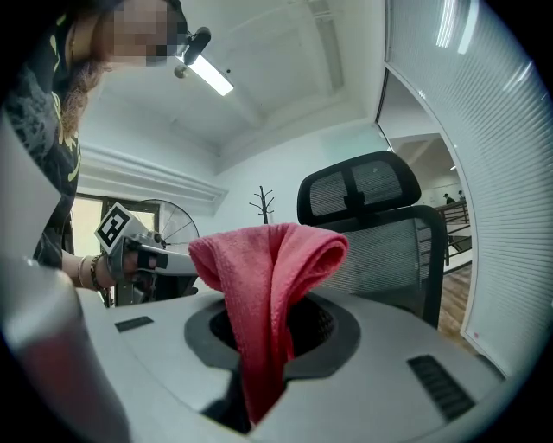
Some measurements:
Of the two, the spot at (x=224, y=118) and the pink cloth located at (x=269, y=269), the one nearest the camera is the pink cloth located at (x=269, y=269).
